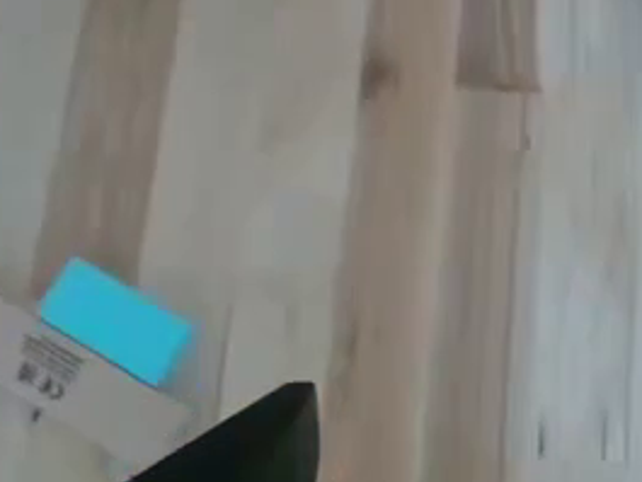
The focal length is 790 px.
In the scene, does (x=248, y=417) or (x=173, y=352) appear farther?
(x=173, y=352)

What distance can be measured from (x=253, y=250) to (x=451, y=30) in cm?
14.0

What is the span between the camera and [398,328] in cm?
34.1

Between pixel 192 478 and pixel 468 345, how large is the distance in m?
0.271

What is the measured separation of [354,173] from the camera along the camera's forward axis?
1.186ft

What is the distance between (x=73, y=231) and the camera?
37.1cm

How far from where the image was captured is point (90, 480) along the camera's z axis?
0.342 m

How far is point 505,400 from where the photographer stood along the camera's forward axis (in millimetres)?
327

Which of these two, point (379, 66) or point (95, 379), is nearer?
point (95, 379)

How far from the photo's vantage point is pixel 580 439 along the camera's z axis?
31.9 cm

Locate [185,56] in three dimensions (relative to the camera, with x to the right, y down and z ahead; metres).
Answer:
(-0.061, -0.086, 0.387)

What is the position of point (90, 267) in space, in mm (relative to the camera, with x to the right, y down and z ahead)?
(-96, 12, 351)

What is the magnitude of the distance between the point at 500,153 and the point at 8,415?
243 millimetres

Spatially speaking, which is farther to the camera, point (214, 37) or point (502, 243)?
point (214, 37)

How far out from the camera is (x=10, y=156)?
1.260 feet

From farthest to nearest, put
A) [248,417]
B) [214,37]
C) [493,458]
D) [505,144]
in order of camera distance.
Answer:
[214,37] > [505,144] > [493,458] > [248,417]

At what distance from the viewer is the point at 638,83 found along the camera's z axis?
35.4cm

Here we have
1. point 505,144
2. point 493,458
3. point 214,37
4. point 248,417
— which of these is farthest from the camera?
point 214,37

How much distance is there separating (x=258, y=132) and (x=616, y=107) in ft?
0.545

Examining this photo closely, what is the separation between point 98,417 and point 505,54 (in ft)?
0.791

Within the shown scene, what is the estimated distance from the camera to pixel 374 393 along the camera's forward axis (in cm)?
33.6

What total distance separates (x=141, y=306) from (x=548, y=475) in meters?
0.186

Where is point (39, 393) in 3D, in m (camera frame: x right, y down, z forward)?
(-0.114, 0.063, 0.340)
